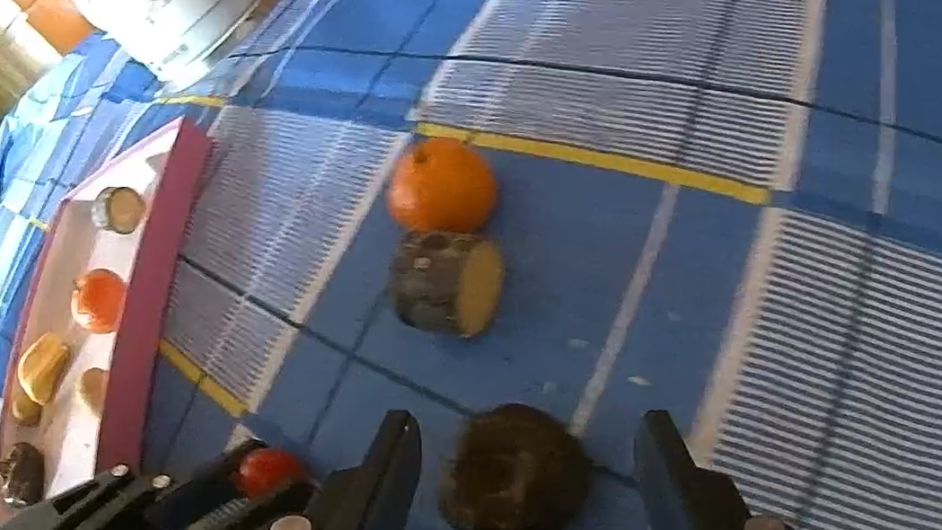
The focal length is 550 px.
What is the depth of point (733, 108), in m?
0.21
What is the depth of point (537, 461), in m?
0.15
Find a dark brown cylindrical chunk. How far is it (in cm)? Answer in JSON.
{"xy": [445, 278], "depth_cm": 18.0}
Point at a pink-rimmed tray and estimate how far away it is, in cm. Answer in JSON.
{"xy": [76, 440], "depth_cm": 24.8}
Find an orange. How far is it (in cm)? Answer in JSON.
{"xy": [440, 189], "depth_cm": 20.1}
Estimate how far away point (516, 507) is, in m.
0.15
